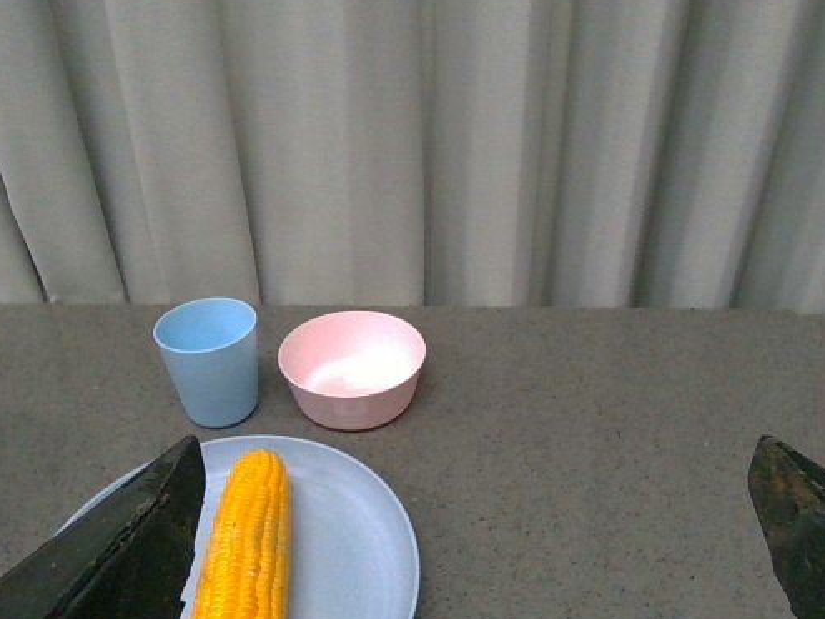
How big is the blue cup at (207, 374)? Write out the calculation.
Actual size ≈ 10.3 cm
Opposite edges: (203, 298), (210, 426)
Size in the image = √((210 - 203)² + (426 - 298)²) = 128 px
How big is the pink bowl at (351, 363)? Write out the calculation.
Actual size ≈ 11.3 cm
Opposite edges: (281, 371), (419, 371)
Size in the image = 419 - 281 = 138 px
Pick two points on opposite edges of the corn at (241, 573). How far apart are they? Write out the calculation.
Actual size ≈ 4.7 cm
Opposite edges: (201, 569), (289, 578)
Size in the image = √((289 - 201)² + (578 - 569)²) = 88 px
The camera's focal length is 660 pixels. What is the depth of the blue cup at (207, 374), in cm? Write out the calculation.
Depth = focal length · actual size / size in the image = 660 · 10.3 / 128 = 53.1 cm
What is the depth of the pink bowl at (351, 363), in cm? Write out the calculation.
Depth = focal length · actual size / size in the image = 660 · 11.3 / 138 = 54.0 cm
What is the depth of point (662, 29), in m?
0.555
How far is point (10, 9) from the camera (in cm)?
53.1
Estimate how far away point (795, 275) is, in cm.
68.3
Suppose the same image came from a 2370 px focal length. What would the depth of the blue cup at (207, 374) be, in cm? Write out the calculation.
Depth = focal length · actual size / size in the image = 2370 · 10.3 / 128 = 190.7 cm
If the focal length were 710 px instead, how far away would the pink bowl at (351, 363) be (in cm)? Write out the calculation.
Depth = focal length · actual size / size in the image = 710 · 11.3 / 138 = 58.1 cm
